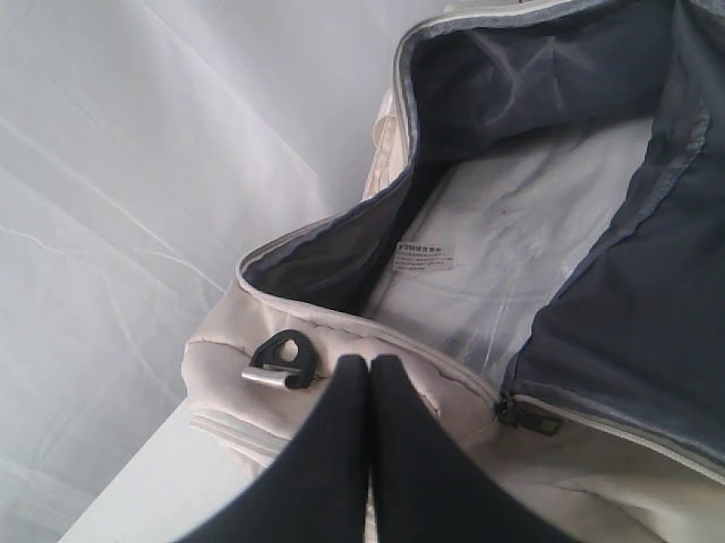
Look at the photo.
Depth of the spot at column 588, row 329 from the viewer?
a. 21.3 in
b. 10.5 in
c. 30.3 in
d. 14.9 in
b
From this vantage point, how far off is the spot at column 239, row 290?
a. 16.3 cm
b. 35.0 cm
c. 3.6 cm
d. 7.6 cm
b
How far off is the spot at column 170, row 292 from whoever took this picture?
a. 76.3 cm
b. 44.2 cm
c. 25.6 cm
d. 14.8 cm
a
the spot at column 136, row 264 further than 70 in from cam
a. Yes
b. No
b
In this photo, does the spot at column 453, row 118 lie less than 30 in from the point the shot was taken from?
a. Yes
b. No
a
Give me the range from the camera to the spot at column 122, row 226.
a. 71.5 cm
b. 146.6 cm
a
